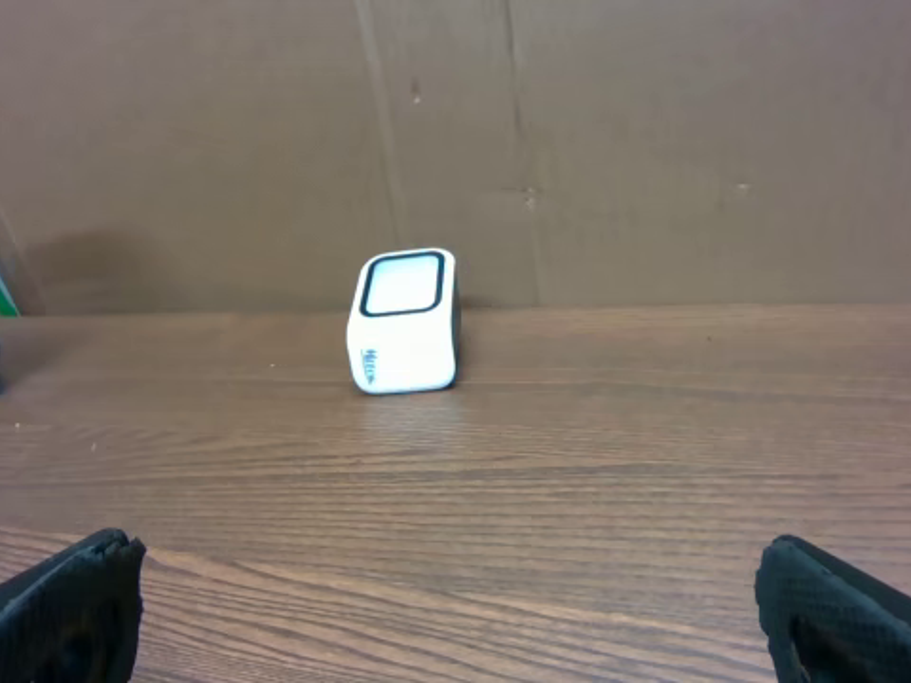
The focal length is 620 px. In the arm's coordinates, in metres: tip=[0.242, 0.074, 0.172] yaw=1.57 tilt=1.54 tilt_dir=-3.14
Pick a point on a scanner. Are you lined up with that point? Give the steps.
Scanner: at (405, 325)
Where the gripper would land, going straight down: below the image
Offset right in the image ≈ -0.071 m
Offset up in the image ≈ 0.390 m
Image right, in the arm's axes = (cos(yaw), sin(yaw)) = (cos(1.57), sin(1.57)) = (0.001, 1.000)
Image up, in the arm's axes = (-sin(yaw), cos(yaw)) = (-1.000, 0.001)
Move = offset right × image right + offset up × image up = -0.071 × (0.001, 1.000) + 0.390 × (-1.000, 0.001) = (-0.390, -0.071) m
Target = tip + move = (0.242, 0.074) + (-0.390, -0.071) = (-0.148, 0.003) m
Length of the move = √((-0.390)² + (-0.071)²) = 0.396 m
Lined up (within 0.02 m)? 0.396 ≥ 0.02, so no
